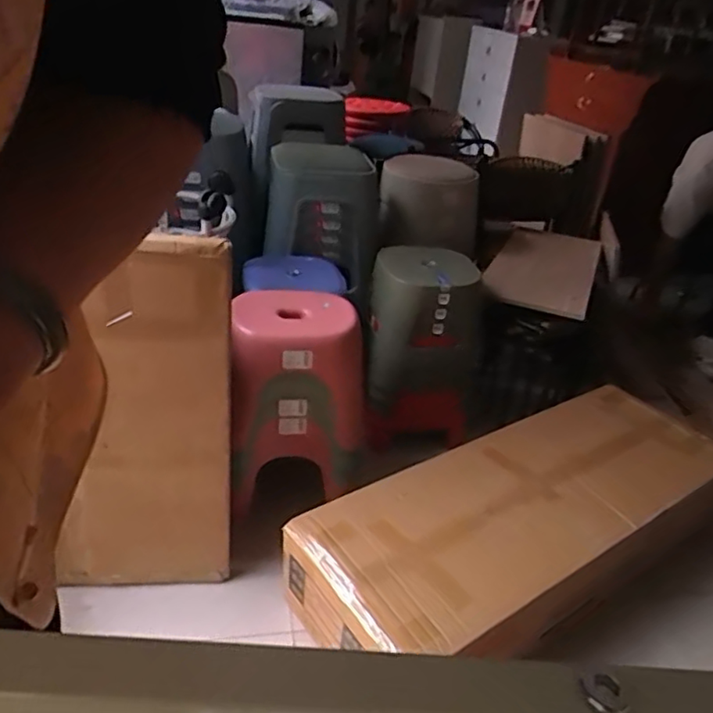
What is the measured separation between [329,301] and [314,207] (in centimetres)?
50.0

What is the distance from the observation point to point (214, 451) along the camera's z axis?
3.839 ft

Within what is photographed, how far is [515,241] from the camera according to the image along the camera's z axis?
2427 millimetres

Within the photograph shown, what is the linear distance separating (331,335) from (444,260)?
45.4 cm

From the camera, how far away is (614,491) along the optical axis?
135.4 cm

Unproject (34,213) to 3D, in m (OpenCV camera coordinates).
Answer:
(-0.114, -0.051, 0.221)

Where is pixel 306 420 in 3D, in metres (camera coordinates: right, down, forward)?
(-0.109, 0.140, 1.365)

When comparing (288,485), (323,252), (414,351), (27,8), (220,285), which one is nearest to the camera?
(27,8)

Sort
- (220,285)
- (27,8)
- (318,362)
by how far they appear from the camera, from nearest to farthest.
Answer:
(27,8) → (220,285) → (318,362)

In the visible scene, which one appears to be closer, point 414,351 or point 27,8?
point 27,8

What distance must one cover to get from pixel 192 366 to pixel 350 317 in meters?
0.404

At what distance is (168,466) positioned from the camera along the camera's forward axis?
44.64 inches

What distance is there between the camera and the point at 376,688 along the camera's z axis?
13.1 centimetres

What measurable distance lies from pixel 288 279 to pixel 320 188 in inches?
13.93

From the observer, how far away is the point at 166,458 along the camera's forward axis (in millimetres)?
1129

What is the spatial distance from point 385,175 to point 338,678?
78.47 inches

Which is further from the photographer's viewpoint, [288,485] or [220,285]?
[288,485]

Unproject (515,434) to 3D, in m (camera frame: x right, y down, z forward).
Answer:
(0.387, 0.189, 1.512)

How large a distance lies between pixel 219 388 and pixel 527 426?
2.631ft

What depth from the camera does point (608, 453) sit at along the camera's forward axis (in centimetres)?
144.8

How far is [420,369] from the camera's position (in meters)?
1.641

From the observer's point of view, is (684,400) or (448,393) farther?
(684,400)

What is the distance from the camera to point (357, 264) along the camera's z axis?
5.831 feet
